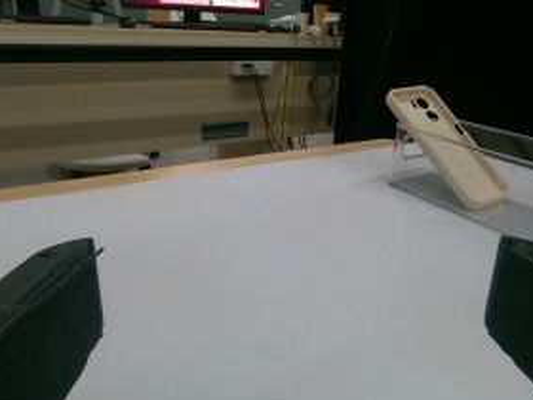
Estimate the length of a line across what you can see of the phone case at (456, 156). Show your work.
Physical size ≈ 16.7 cm
Edges: (402, 88), (492, 202)
Size in the image = √((492 − 402)² + (202 − 88)²) = 145 px
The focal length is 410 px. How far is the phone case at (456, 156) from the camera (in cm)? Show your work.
Depth = focal length × physical size / size in the image = 410 × 16.7 / 145 = 47.2 cm
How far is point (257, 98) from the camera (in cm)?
165.4
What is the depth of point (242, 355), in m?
0.233
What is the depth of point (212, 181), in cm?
48.1
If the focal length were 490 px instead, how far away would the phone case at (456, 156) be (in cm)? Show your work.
Depth = focal length × physical size / size in the image = 490 × 16.7 / 145 = 56.4 cm
